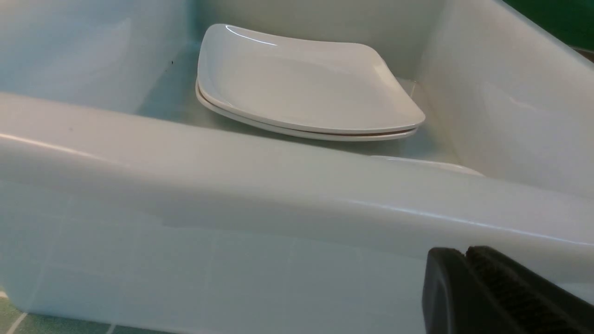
(1) The surface at 202,282 is how far from the camera, in m? Digits only.
Solution: 0.188
(2) What is the depth value of the surface at 176,302, in m? Digits only.
Solution: 0.206
(3) Distance from the surface at 202,282 to the surface at 124,252, in m? Digits only.
Solution: 0.036
(4) Tell me the distance from the viewpoint to the surface at 476,75. Answer in m. Digits only.
Solution: 0.454
(5) Identify the one closer to the camera: the surface at 25,21 or the surface at 361,125.
Solution: surface at 25,21
(6) How far off is the surface at 153,187 from whoever took this picture, in m? Digits only.
Solution: 0.141
